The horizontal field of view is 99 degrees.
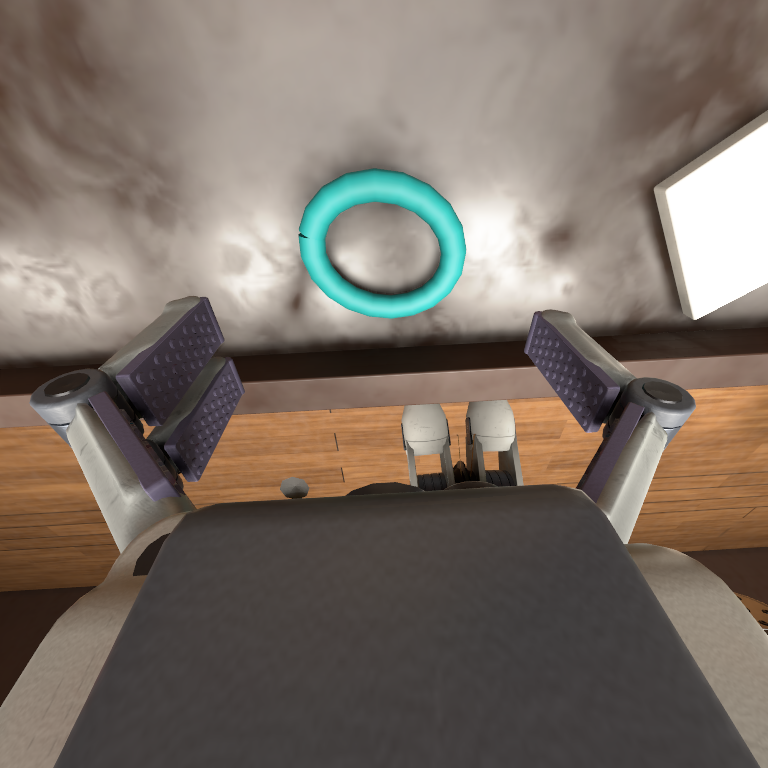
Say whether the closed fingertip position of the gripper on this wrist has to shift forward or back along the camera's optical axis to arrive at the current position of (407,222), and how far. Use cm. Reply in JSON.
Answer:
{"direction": "forward", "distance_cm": 9.3}

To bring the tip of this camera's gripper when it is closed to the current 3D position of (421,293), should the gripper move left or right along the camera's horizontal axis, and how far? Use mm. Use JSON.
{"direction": "right", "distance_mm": 30}

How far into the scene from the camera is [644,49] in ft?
0.578

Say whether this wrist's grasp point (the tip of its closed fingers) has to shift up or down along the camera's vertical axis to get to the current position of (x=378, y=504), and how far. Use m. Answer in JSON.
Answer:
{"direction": "down", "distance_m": 0.026}

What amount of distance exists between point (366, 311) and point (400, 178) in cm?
8.8

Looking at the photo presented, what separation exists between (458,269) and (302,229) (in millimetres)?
109

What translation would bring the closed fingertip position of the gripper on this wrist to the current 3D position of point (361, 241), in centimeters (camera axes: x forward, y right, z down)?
(10.0, -1.4, -8.3)

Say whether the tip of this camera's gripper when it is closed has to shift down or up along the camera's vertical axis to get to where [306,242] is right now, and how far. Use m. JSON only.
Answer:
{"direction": "up", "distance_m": 0.075}

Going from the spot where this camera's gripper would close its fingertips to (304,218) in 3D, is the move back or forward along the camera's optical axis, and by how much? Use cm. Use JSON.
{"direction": "forward", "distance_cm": 7.6}

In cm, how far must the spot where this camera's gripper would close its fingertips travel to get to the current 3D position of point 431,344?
16.2

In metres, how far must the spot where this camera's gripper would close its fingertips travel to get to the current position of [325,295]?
0.141

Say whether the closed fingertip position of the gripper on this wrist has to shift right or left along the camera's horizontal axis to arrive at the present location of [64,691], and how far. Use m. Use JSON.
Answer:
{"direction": "left", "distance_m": 0.029}

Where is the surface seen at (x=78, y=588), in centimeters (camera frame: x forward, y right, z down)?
(245.1, -229.6, 153.7)

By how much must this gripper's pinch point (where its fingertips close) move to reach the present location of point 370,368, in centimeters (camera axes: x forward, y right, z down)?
(13.1, -0.9, 0.5)

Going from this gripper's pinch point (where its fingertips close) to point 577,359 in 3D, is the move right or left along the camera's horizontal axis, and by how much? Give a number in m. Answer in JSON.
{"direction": "right", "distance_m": 0.062}

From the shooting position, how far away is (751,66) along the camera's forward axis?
182 mm

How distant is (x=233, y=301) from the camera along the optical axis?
0.255 meters

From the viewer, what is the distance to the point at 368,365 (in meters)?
0.266

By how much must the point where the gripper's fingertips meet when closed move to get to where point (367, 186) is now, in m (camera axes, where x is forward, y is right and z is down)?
(0.064, -0.008, -0.100)

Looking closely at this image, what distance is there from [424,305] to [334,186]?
9.8 cm
